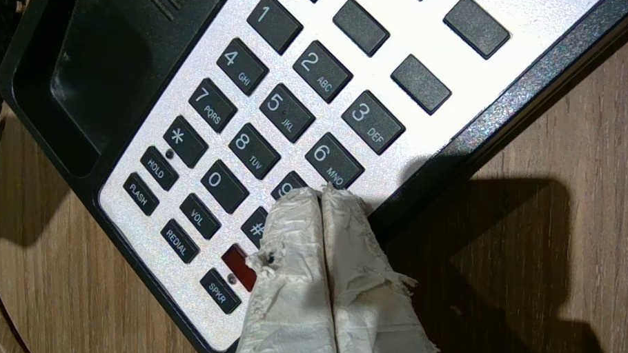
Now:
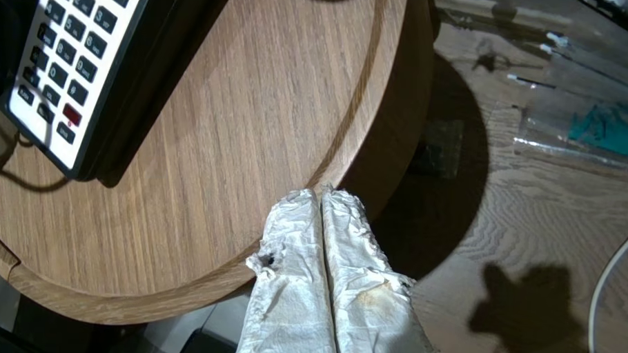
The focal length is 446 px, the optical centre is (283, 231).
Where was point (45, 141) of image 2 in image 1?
[169, 286]
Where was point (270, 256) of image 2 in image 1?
on the gripper
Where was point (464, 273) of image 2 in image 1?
hidden
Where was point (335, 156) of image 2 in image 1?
out of view
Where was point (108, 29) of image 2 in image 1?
[384, 148]
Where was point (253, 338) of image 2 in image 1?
on the gripper
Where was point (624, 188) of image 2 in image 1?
out of view
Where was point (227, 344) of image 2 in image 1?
out of view
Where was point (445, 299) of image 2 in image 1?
out of view
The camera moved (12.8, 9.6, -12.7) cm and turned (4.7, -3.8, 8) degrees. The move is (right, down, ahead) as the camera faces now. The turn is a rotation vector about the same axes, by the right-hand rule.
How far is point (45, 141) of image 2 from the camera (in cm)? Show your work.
Same point in image 1: (169, 286)
Lens distortion: small
Without the rotation = (169, 286) rotated by (-4.7, 3.8, -8) degrees = (210, 336)
Disparity in y = 336 - 141 = 195 px
Pixels from centre = 336 - 231 = 105 px
Depth = (focal length · move down - pixels from centre · move ahead) / disparity = (446 · 9.6 - 105 · (-12.7)) / 195 = (4281.6 - (-1333.5)) / 195 = 5615.1 / 195 = 28.8 cm
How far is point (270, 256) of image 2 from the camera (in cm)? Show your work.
Same point in image 1: it moves with the camera, so can't triangulate
Depth by eye ≈ 9.6 cm
